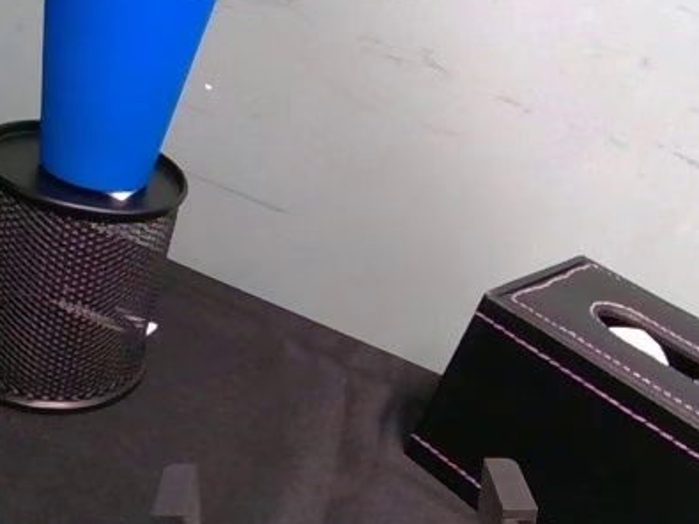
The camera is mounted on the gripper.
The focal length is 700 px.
the black tissue box at (645,400) range from camera: 275 mm
depth margin the point at (207,347) over the point at (133,370): 54 mm
the point at (145,455) vs the blue cup at (117,66) depth delta: 49 mm
camera range to the point at (671,197): 605 mm
the point at (305,462) camera depth: 312 mm
the point at (554,269) distance to camera: 371 mm
the point at (409,289) depth estimate: 687 mm
distance from the blue cup at (117,66) to the point at (207,347): 172 mm
